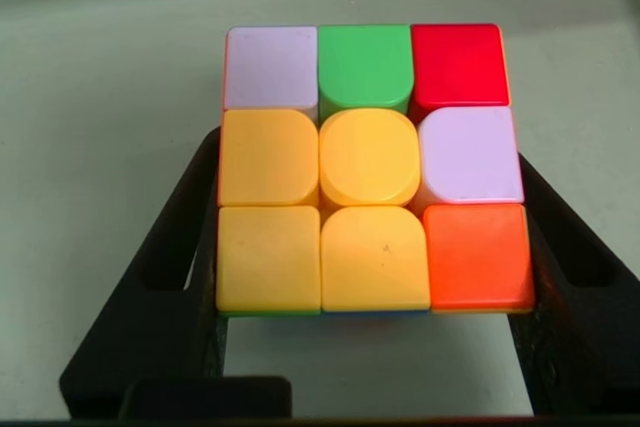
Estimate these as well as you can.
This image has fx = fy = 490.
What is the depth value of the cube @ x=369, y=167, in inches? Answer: 3.8 inches
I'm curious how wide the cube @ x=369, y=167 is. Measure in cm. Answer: 2.0 centimetres
